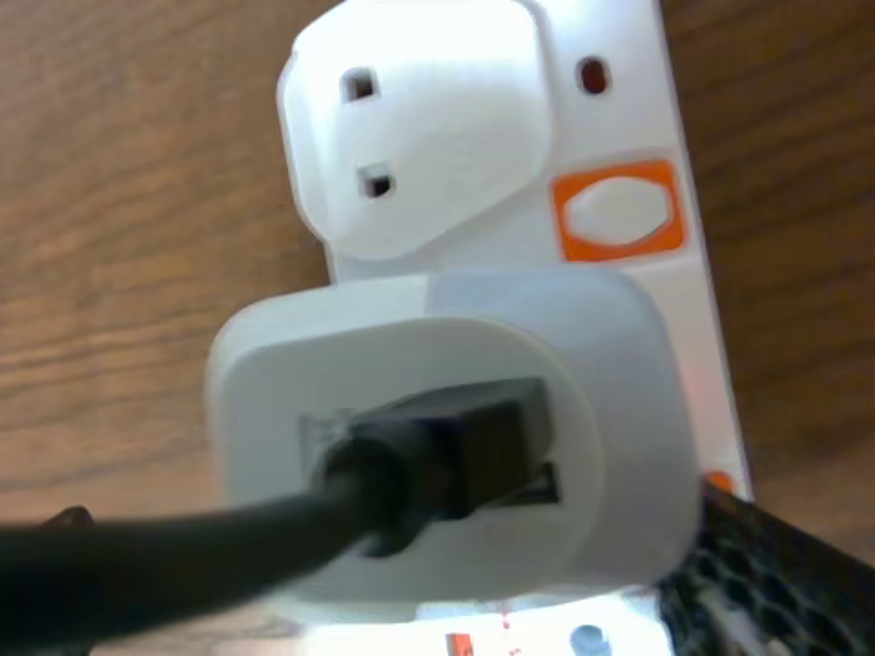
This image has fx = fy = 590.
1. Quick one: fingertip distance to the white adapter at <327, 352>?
3.4 centimetres
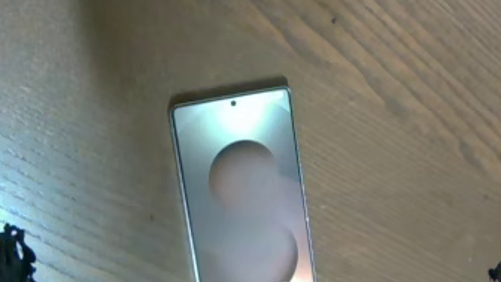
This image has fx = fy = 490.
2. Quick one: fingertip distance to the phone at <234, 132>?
20.2 centimetres
